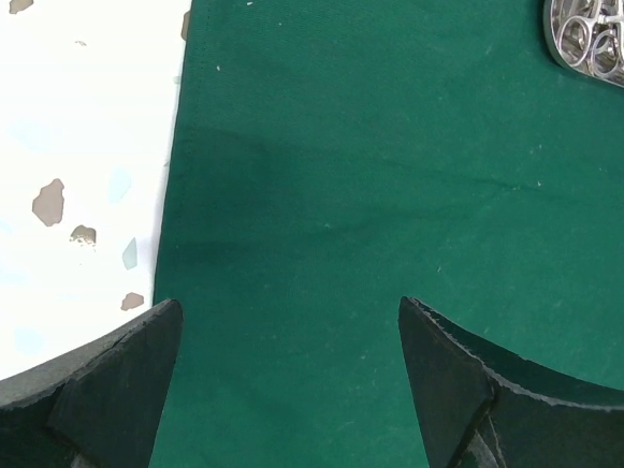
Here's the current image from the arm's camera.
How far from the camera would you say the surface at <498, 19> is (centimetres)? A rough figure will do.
23
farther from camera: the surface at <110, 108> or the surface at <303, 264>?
surface at <303, 264>
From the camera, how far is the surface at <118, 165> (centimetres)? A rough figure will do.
18
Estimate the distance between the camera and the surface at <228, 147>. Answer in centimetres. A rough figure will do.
20
